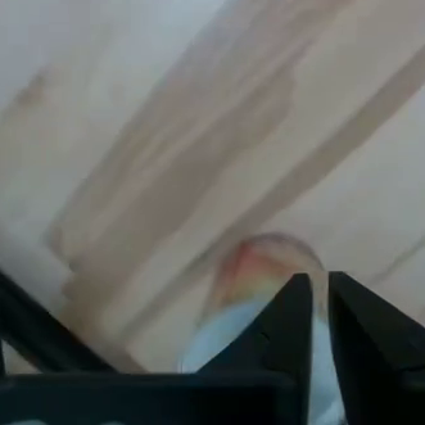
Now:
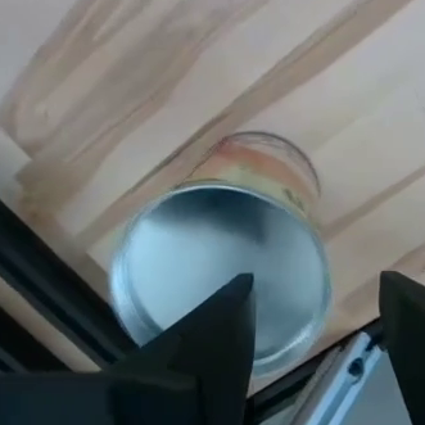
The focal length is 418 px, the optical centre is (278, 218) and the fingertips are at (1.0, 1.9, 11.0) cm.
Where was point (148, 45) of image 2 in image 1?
[174, 173]
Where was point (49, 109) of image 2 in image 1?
[89, 229]
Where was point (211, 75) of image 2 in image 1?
[228, 191]
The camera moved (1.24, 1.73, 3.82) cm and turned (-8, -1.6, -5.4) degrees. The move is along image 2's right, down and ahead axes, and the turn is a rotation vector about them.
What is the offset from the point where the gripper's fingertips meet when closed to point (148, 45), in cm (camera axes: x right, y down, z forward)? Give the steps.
Same point in image 1: (174, 173)
Lens distortion: small
With the camera's turn undone = (174, 173) rotated by (8, 1.6, 5.4) degrees = (191, 104)
Parallax in y = 104 − 45 = 59 px
Pixels from centre = 104 − 218 = -114 px
Depth = (focal length × move down − pixels from centre × move ahead) ÷ parallax = (418 × 1.73 − (-114) × 3.82) ÷ 59 = (723.14 − (-435.48)) ÷ 59 = 1158.62 ÷ 59 = 19.6 cm
Right of the camera = (x − centre x) × depth ÷ focal length = (148 − 278) × 19.6 ÷ 418 = -6.1 cm
Down from the camera = (y − centre y) × depth ÷ focal length = (45 − 218) × 19.6 ÷ 418 = -8.1 cm
From the fingertips = (right, down, depth) − fingertips = (-6.1, -8.1, 19.6) − (1.0, 1.9, 11.0) = (-7.1, -10.0, 8.6) cm
Between the fingers? no
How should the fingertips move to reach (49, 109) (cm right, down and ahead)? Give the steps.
Same point in image 1: (89, 229)
Lens distortion: small
With the camera's turn undone = (89, 229) rotated by (8, 1.6, 5.4) degrees = (104, 153)
Parallax in x = 104 − 49 = 55 px
Pixels from centre = 104 − 278 = -174 px
Depth = (focal length × move right − pixels from centre × move ahead) ÷ parallax = (418 × 1.24 − (-174) × 3.82) ÷ 55 = (518.32 − (-664.68)) ÷ 55 = 1183 ÷ 55 = 21.5 cm
Right of the camera ≈ -11.9 cm
Down from the camera ≈ -5.7 cm
From the fingertips = (right, down, depth) − fingertips = (-11.9, -5.7, 21.5) − (1.0, 1.9, 11.0) = (-12.9, -7.6, 10.5) cm
Between the fingers? no
